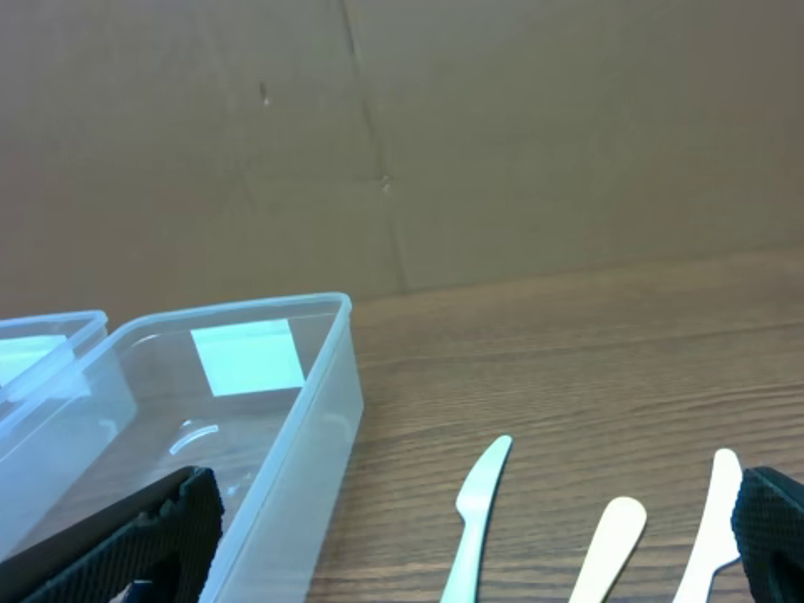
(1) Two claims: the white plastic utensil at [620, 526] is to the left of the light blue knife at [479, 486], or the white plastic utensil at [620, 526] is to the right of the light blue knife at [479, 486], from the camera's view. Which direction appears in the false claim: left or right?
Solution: Left
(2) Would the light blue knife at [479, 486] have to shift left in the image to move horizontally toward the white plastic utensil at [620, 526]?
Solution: No
